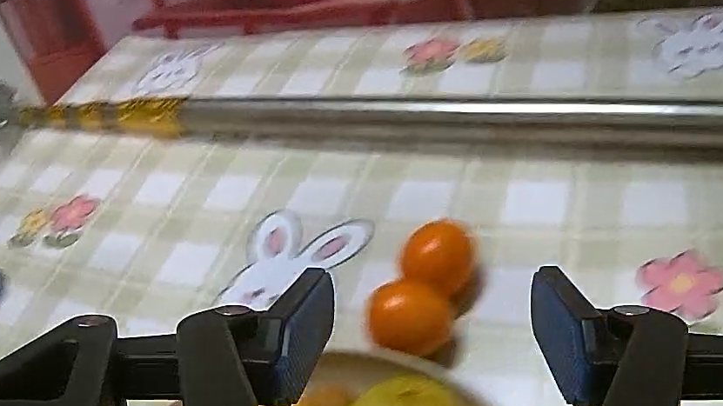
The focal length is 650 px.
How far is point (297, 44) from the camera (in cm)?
60.7
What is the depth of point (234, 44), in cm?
64.2
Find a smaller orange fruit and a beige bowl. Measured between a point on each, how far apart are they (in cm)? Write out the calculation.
Smaller orange fruit: at (409, 319), depth ≈ 29.0 cm
Beige bowl: at (341, 366), depth ≈ 27.7 cm
Offset in the image plane ≈ 3.6 cm
Depth offset = 29.0 - 27.7 = 1.3 cm
Total distance = √(offset in the image plane² + depth offset²) = √(3.6² + 1.3²) = 3.8 cm
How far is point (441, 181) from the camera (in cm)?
40.2
